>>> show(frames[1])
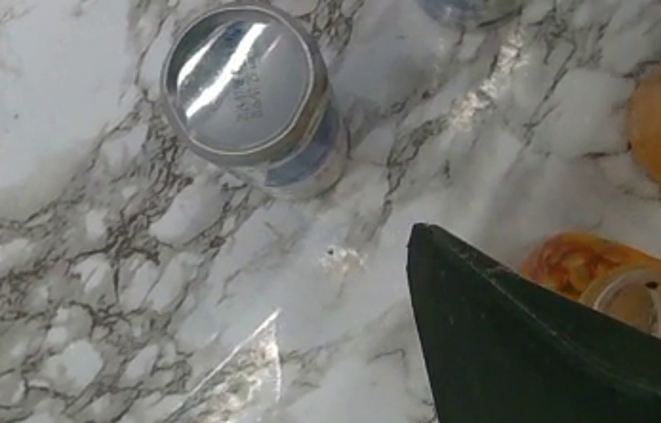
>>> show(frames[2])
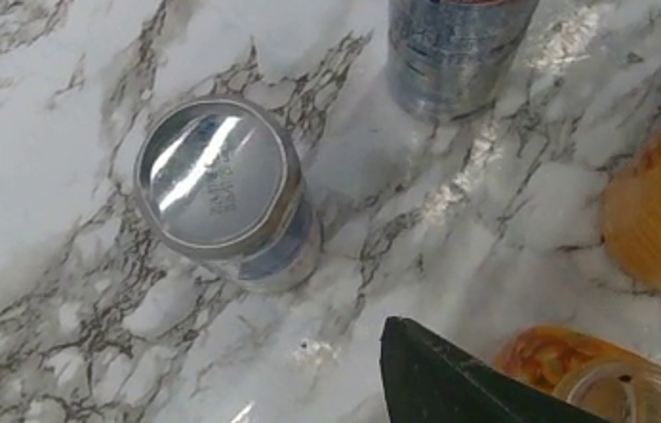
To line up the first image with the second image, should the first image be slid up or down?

down

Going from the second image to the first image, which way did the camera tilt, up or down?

down

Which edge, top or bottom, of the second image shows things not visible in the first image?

top

